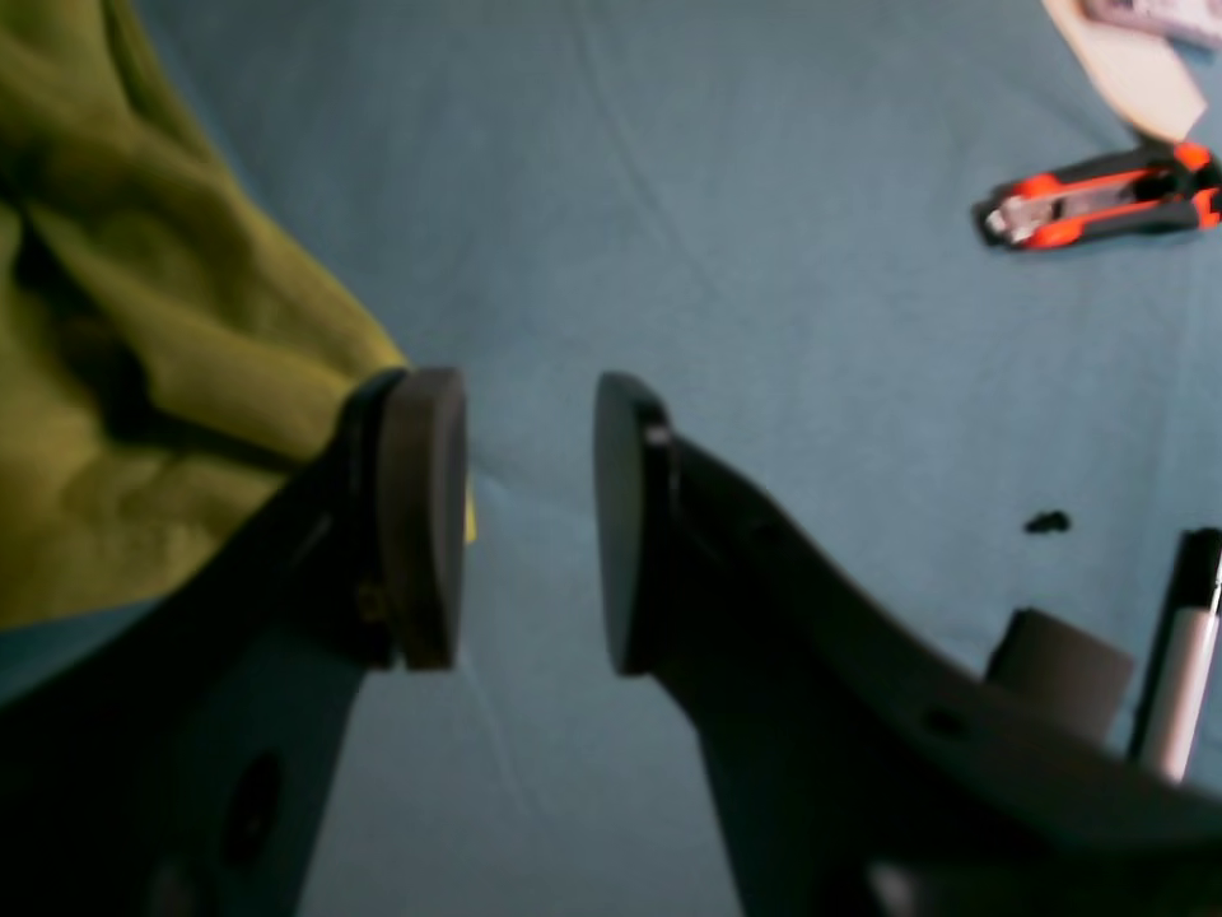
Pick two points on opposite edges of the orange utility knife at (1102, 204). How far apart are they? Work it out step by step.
Physical size ~ 3.6 cm
Opposite edges: (1095, 158), (1107, 237)
Size in the image = sqrt((1107 - 1095)**2 + (237 - 158)**2) = 80 px
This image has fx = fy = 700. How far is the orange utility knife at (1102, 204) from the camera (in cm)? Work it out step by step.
Depth = focal length * physical size / size in the image = 700 * 3.6 / 80 = 31.5 cm
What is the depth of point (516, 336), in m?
0.22
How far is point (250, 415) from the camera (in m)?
0.17
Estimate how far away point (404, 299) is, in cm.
21.3
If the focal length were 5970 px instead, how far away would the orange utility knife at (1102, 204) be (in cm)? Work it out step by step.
Depth = focal length * physical size / size in the image = 5970 * 3.6 / 80 = 268.6 cm
